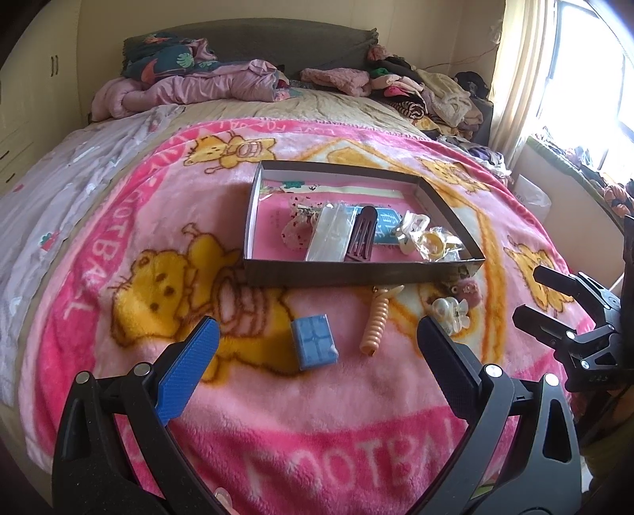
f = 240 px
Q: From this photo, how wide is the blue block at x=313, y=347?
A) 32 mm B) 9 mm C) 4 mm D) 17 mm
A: A) 32 mm
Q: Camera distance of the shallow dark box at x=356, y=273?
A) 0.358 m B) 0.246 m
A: B) 0.246 m
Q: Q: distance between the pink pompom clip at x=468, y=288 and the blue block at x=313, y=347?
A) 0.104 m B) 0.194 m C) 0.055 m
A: B) 0.194 m
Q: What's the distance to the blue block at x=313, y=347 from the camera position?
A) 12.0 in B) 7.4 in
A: B) 7.4 in
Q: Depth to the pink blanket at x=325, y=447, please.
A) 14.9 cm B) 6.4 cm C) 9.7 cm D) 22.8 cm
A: A) 14.9 cm
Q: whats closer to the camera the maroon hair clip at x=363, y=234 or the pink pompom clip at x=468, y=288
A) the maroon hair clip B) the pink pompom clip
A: B) the pink pompom clip
